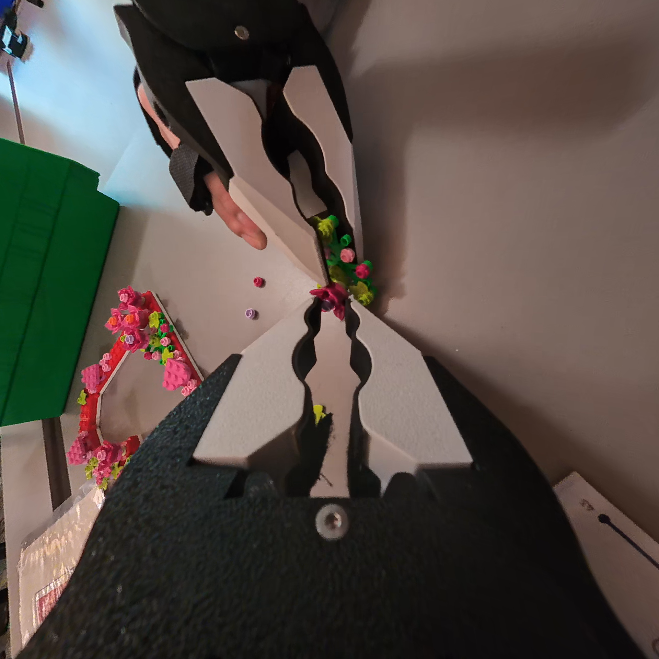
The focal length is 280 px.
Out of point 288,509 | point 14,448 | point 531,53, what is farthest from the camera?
point 14,448

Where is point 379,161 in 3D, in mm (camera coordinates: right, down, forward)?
(31, -105, 172)

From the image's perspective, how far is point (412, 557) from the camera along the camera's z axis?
45 millimetres

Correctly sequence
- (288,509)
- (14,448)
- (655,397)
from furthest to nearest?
(14,448) > (655,397) > (288,509)

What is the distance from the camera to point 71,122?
0.487 m

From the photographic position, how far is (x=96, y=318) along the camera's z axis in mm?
325

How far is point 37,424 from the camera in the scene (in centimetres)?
36.7

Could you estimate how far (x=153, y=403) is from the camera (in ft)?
0.820

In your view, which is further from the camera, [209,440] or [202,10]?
[202,10]

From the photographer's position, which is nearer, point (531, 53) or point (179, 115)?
point (179, 115)

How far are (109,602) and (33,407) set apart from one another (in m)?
0.397

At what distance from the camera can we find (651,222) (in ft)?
0.359

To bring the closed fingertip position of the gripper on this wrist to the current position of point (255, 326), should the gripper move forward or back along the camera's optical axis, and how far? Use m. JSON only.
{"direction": "forward", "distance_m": 0.051}

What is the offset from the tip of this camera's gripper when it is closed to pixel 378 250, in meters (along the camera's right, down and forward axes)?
(0.029, -0.032, 0.013)

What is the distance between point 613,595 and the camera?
0.324 feet

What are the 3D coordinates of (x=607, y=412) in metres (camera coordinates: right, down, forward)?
(0.109, 0.033, 0.108)

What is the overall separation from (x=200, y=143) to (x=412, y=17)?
170 mm

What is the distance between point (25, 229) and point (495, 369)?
1.348ft

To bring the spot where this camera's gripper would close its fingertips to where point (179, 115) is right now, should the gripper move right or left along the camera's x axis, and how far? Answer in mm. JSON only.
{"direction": "left", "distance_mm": 62}

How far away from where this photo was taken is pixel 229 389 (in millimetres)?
81

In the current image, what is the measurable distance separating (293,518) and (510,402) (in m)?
0.115

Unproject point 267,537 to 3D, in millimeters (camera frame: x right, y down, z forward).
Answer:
(-11, 36, 48)

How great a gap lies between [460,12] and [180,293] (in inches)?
10.85

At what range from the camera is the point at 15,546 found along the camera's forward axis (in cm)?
34.7

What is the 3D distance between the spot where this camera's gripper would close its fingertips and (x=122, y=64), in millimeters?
546

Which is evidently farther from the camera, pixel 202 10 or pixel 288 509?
pixel 202 10

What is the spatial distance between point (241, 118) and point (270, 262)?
93 mm
